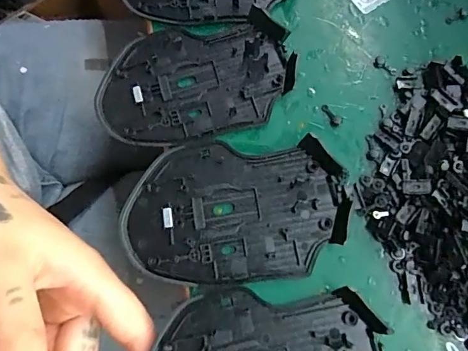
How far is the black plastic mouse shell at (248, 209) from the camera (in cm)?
22.0
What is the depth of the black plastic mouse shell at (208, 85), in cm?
24.7
